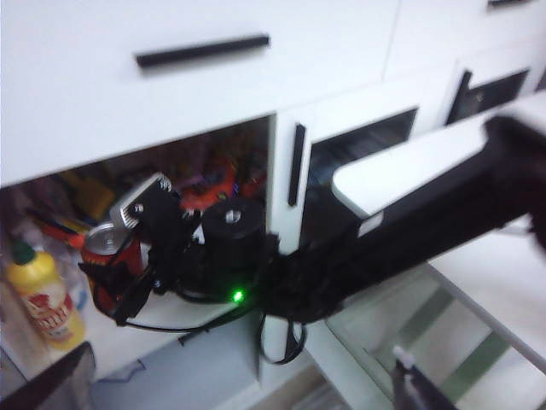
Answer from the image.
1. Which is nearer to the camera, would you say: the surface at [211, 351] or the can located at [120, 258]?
can located at [120, 258]
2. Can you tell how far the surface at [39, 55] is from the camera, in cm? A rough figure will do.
33
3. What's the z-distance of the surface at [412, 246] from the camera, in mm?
312
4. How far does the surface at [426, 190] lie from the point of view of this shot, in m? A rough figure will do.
0.32
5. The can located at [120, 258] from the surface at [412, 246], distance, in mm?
307
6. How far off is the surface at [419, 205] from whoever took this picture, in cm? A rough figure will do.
31
